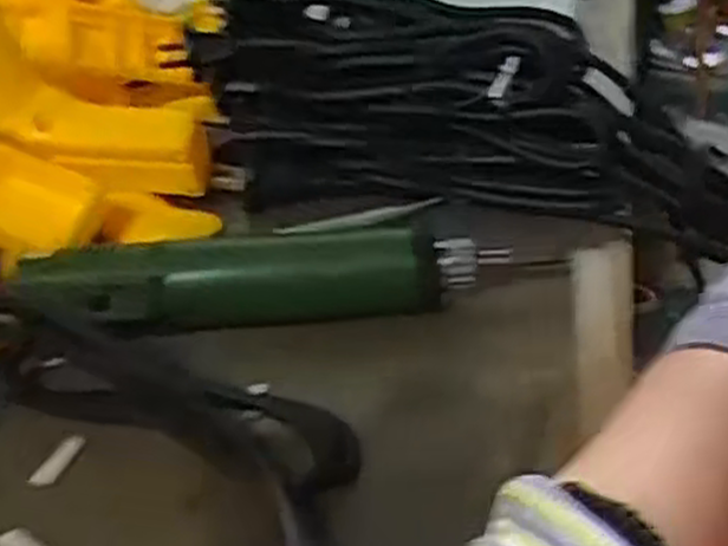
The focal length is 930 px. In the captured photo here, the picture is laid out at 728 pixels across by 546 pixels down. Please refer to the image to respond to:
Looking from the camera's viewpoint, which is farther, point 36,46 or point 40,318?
point 36,46

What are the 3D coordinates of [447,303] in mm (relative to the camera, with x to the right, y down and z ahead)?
(41, 15, 452)

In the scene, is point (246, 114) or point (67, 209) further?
point (246, 114)

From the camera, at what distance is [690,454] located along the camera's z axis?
25.2cm

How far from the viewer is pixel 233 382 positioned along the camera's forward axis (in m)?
0.410

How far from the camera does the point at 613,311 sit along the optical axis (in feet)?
1.467

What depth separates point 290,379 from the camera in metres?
0.413

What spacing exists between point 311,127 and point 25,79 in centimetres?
14.6

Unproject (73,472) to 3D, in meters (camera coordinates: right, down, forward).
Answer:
(-0.111, 0.078, 0.379)

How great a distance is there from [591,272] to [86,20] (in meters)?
0.303

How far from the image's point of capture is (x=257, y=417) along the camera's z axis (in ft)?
1.261

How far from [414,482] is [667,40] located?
2.476m

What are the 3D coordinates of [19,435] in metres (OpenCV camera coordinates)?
(-0.137, 0.067, 0.399)

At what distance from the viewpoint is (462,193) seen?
52.8 cm

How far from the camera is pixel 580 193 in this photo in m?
0.519

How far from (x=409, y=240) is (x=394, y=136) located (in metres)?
0.109

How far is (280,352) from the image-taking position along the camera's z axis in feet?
1.420

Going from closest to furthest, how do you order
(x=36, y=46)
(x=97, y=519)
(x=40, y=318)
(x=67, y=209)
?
(x=97, y=519) < (x=40, y=318) < (x=67, y=209) < (x=36, y=46)

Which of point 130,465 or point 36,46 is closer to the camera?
point 130,465

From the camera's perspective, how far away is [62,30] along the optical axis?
0.541m

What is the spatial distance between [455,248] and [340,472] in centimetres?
12.8

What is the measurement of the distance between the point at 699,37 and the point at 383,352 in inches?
101.98

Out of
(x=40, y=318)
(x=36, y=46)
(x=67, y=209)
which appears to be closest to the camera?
(x=40, y=318)
